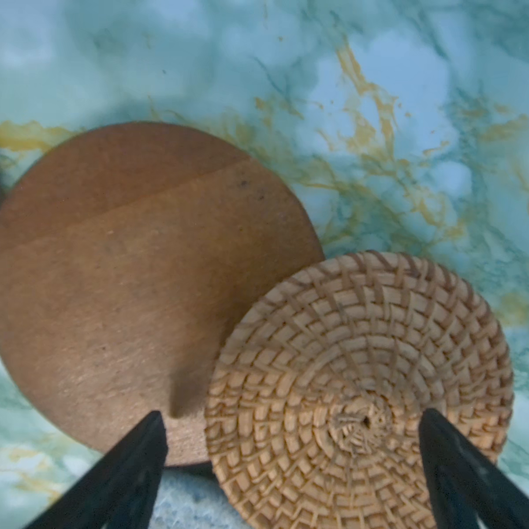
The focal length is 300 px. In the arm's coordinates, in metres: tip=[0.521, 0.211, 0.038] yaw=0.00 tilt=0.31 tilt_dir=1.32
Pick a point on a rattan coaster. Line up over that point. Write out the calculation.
Rattan coaster: at (358, 366)
Going straight down, the gripper lands at: (285, 421)
Offset right in the image ~ 0.024 m
Offset up in the image ~ 0.018 m
Image right, in the arm's axes = (cos(yaw), sin(yaw)) = (cos(0.00), sin(0.00)) = (1.000, 0.000)
Image up, in the arm's axes = (-sin(yaw), cos(yaw)) = (0.000, 1.000)
Move = offset right * image right + offset up * image up = 0.024 * (1.000, 0.000) + 0.018 * (0.000, 1.000) = (0.024, 0.018) m
New position = tip + move = (0.521, 0.211) + (0.024, 0.018) = (0.545, 0.229) m
Length of the move = sqrt(0.024**2 + 0.018**2) = 0.030 m
Lined up before moving (within 0.02 m)? 0.030 >= 0.02, so no
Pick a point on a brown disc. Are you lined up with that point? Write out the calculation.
Brown disc: at (137, 293)
Going straight down, the gripper lands at: (285, 421)
Offset right in the image ~ -0.048 m
Offset up in the image ~ 0.039 m
Image right, in the arm's axes = (cos(yaw), sin(yaw)) = (cos(0.00), sin(0.00)) = (1.000, 0.000)
Image up, in the arm's axes = (-sin(yaw), cos(yaw)) = (0.000, 1.000)
Move = offset right * image right + offset up * image up = -0.048 * (1.000, 0.000) + 0.039 * (0.000, 1.000) = (-0.048, 0.039) m
New position = tip + move = (0.521, 0.211) + (-0.048, 0.039) = (0.473, 0.250) m
Length of the move = sqrt((-0.048)**2 + 0.039**2) = 0.062 m
Lined up (within 0.02 m)? 0.062 >= 0.02, so no
